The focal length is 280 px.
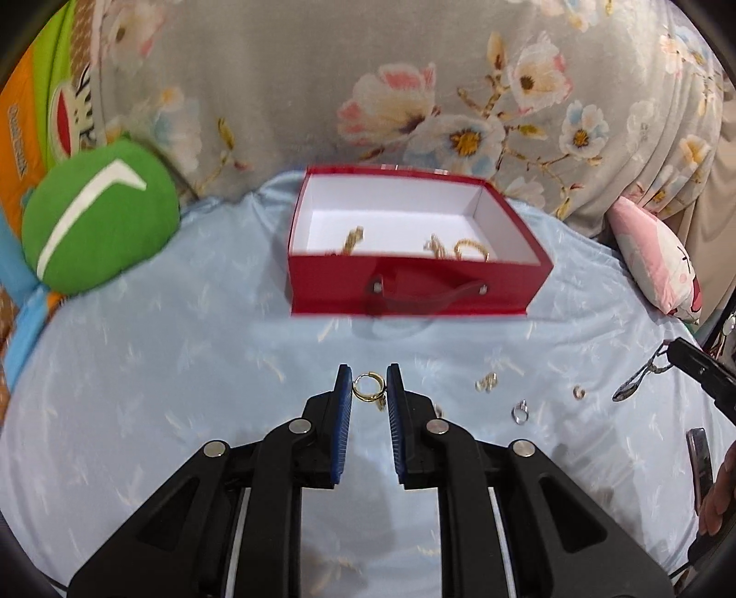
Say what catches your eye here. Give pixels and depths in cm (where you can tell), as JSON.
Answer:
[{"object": "watch", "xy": [627, 390]}, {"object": "gold hoop earring", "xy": [368, 391]}, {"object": "red box", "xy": [413, 285], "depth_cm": 31.0}, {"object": "green round cushion", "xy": [101, 216]}, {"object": "floral quilt", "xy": [368, 92], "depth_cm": 40.8}, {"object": "pink pillow", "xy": [658, 257]}]

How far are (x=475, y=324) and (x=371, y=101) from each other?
0.418m

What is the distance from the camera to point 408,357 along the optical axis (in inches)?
11.70

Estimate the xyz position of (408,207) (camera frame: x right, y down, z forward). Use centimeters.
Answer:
(7.5, -17.0, 50.5)

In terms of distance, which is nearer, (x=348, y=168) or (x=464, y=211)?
(x=348, y=168)

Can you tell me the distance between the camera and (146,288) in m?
0.335

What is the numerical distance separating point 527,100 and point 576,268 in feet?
1.229

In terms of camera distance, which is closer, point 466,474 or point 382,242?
point 466,474

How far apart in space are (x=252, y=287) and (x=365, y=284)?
0.533 feet

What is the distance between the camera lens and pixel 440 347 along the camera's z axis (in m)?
0.309

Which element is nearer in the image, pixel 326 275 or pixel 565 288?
pixel 326 275

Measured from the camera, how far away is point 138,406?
0.673ft

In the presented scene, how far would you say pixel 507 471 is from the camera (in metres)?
0.062

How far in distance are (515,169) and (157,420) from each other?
0.768 meters

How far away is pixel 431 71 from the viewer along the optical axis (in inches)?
14.73

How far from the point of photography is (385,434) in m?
0.230

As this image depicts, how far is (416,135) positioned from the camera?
0.487m

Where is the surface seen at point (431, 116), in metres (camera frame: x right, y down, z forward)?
(0.122, -0.349, 0.452)
